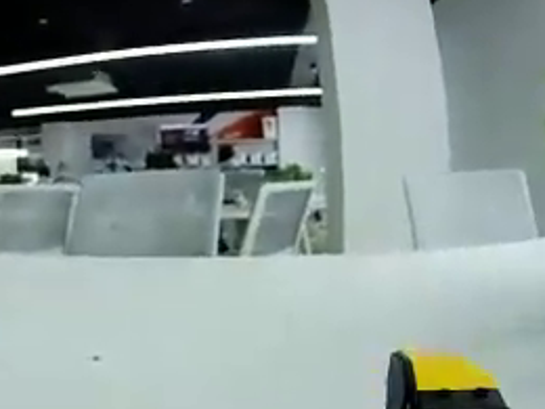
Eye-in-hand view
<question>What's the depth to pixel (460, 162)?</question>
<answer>3.992 m</answer>
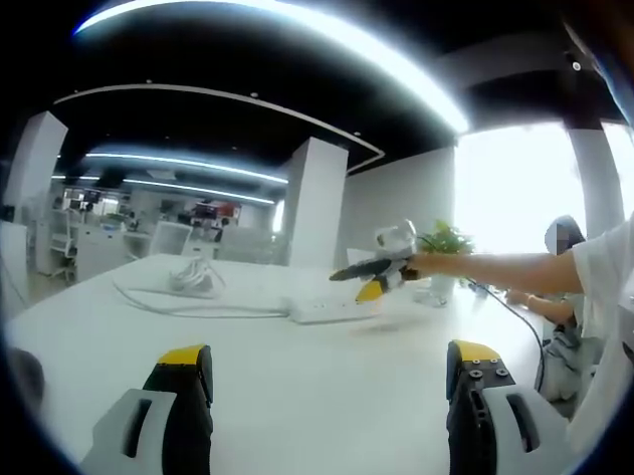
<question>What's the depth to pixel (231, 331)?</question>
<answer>0.241 m</answer>
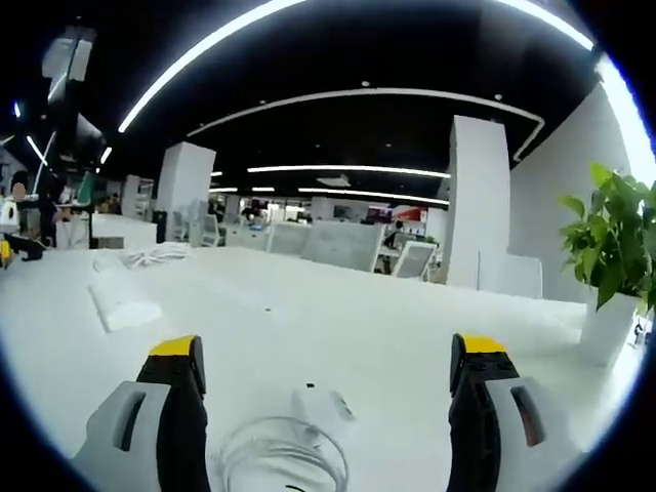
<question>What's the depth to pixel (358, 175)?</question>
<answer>4.801 m</answer>
